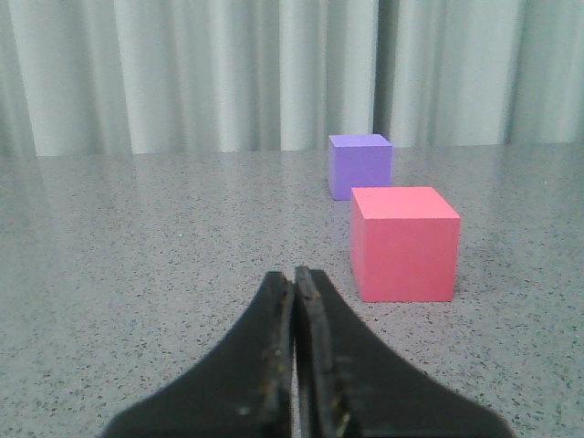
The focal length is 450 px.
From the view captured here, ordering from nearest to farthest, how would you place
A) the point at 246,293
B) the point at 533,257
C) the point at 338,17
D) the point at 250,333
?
1. the point at 250,333
2. the point at 246,293
3. the point at 533,257
4. the point at 338,17

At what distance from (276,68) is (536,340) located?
0.524m

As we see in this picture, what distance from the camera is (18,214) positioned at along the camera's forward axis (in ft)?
1.495

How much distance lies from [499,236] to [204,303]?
0.257 meters

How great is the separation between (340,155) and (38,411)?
336mm

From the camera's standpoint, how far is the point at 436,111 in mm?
712

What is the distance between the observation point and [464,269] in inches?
13.24

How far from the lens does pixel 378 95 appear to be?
0.705 meters

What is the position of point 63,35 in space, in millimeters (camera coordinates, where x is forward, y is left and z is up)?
(635, 323, 230)

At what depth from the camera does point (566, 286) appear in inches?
12.31

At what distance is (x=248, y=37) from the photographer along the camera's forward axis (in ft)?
2.148

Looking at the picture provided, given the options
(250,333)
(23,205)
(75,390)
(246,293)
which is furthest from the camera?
(23,205)

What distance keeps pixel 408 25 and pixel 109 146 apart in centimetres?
48.7

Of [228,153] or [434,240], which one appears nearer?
[434,240]

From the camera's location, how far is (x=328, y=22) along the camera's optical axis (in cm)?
65.4

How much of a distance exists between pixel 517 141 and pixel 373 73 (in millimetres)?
267

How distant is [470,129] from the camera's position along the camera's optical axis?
2.338 ft

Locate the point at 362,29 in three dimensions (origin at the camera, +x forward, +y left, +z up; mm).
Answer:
(649, -101, 244)

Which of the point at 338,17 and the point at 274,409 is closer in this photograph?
the point at 274,409

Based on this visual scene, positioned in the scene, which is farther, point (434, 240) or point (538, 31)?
point (538, 31)

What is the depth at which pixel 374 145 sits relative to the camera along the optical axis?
0.465 meters

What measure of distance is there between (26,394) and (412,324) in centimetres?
21.3

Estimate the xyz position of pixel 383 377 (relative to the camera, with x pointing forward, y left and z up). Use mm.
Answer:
(69, -14, -27)
